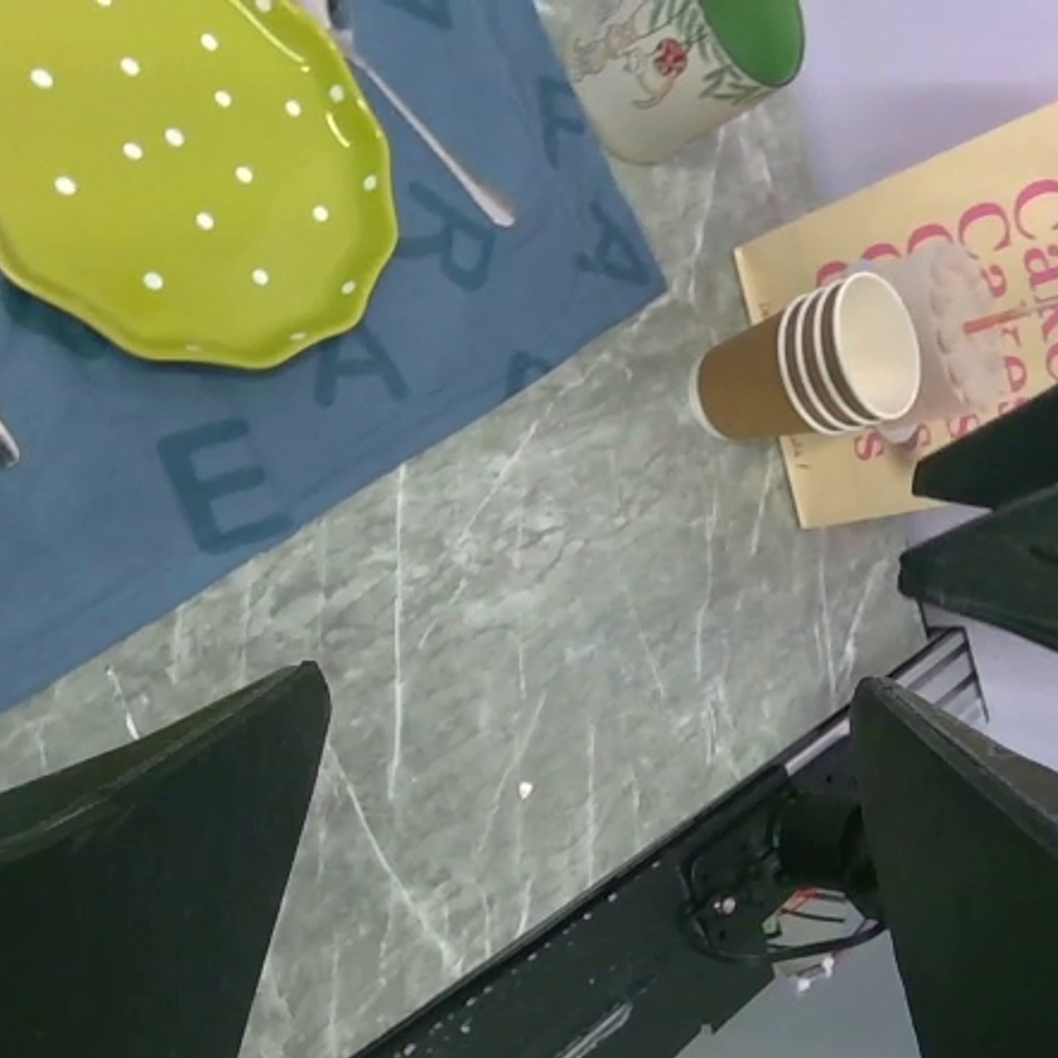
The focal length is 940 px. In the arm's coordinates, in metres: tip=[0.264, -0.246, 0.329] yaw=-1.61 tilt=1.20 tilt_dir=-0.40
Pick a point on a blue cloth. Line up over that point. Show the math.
Blue cloth: at (159, 477)
Going straight down, the gripper lands at: (85, 717)
Gap right in the image ≈ 0.016 m
Gap up in the image ≈ 0.103 m
Image right, in the arm's axes = (cos(yaw), sin(yaw)) = (cos(-1.61), sin(-1.61)) = (-0.039, -0.999)
Image up, in the arm's axes = (-sin(yaw), cos(yaw)) = (0.999, -0.039)
Move = gap right * image right + gap up * image up = 0.016 * (-0.039, -0.999) + 0.103 * (0.999, -0.039) = (0.102, -0.020) m
Target = tip + move = (0.264, -0.246) + (0.102, -0.020) = (0.366, -0.266) m
Length of the move = sqrt(0.102^2 + (-0.020)^2) = 0.104 m
Lined up already (within 0.02 m)? 0.104 >= 0.02, so no
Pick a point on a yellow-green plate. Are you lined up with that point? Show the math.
Yellow-green plate: at (171, 166)
Going straight down, the gripper lands at: (85, 717)
Gap right in the image ≈ 0.004 m
Gap up in the image ≈ 0.239 m
Image right, in the arm's axes = (cos(yaw), sin(yaw)) = (cos(-1.61), sin(-1.61)) = (-0.039, -0.999)
Image up, in the arm's axes = (-sin(yaw), cos(yaw)) = (0.999, -0.039)
Move = gap right * image right + gap up * image up = 0.004 * (-0.039, -0.999) + 0.239 * (0.999, -0.039) = (0.239, -0.013) m
Target = tip + move = (0.264, -0.246) + (0.239, -0.013) = (0.503, -0.259) m
Length of the move = sqrt(0.239^2 + (-0.013)^2) = 0.239 m
Lined up (within 0.02 m)? 0.239 >= 0.02, so no
